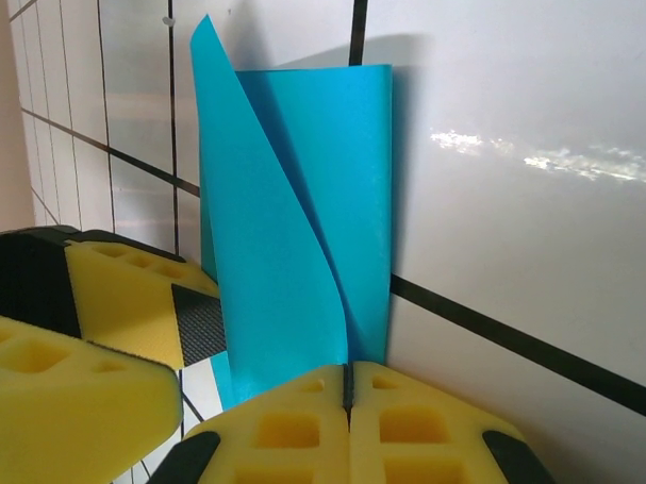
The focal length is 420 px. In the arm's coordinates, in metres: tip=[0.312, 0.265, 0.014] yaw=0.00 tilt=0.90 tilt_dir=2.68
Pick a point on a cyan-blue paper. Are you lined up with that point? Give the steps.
Cyan-blue paper: pixel (296, 140)
Where the gripper would land if it went straight down: (365, 381)
Gap right in the picture ≈ -0.014 m
Gap up in the picture ≈ 0.056 m
Picture right, in the arm's axes = (cos(yaw), sin(yaw)) = (cos(0.00), sin(0.00)) = (1.000, 0.000)
Picture up, in the arm's axes = (-sin(yaw), cos(yaw)) = (0.000, 1.000)
Move = gap right * picture right + gap up * picture up = -0.014 * (1.000, 0.000) + 0.056 * (0.000, 1.000) = (-0.014, 0.056) m
Goal = tip + move = (0.312, 0.265) + (-0.014, 0.056) = (0.298, 0.321) m
Length of the move = sqrt((-0.014)^2 + 0.056^2) = 0.058 m
Lined up (within 0.02 m)? 0.058 >= 0.02, so no
